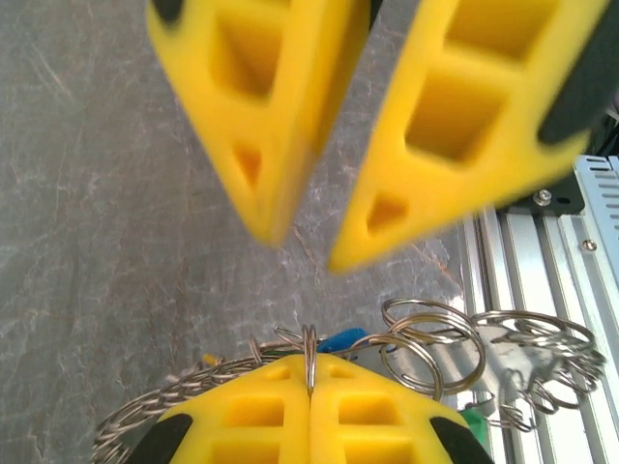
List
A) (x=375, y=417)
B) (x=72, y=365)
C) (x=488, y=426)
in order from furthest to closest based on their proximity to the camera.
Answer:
(x=72, y=365), (x=488, y=426), (x=375, y=417)

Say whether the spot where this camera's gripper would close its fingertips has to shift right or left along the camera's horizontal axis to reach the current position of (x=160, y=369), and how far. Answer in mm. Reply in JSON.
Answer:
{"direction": "left", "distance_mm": 102}

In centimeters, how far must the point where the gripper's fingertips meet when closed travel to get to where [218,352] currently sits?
19.3

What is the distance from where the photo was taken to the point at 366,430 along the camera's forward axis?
0.060m

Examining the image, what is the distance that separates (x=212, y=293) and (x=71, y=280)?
11.7 centimetres

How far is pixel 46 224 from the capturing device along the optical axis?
33.3cm

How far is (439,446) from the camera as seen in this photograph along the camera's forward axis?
5.6 cm

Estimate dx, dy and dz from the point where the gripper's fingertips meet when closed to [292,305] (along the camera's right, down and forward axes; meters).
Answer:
(-0.010, 0.020, 0.192)

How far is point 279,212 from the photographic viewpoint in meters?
0.063

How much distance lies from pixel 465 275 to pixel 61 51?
53.5cm

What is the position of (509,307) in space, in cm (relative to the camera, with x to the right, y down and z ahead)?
(15.1, 5.6, 28.0)

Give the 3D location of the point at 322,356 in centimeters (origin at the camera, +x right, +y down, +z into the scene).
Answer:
(0.4, 2.9, 8.8)

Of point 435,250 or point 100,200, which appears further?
point 100,200

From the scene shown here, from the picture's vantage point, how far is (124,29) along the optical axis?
0.496m

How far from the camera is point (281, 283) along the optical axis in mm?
295

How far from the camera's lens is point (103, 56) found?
0.465m

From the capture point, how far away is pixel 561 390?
0.801 ft

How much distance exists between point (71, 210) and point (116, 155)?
0.071 meters

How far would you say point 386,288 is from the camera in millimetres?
290

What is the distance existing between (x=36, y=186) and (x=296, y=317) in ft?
0.920

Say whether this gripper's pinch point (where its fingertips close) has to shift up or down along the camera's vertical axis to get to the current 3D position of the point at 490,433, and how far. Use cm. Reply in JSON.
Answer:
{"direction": "down", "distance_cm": 9.1}

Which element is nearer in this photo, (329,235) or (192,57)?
(192,57)

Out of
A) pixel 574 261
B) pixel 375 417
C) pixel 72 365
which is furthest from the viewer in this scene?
pixel 574 261

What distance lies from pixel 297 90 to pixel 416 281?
0.260 m

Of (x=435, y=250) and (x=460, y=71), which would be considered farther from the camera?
(x=435, y=250)

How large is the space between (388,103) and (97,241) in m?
0.330

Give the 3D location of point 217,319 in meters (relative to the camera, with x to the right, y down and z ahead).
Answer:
(-0.065, 0.064, 0.282)
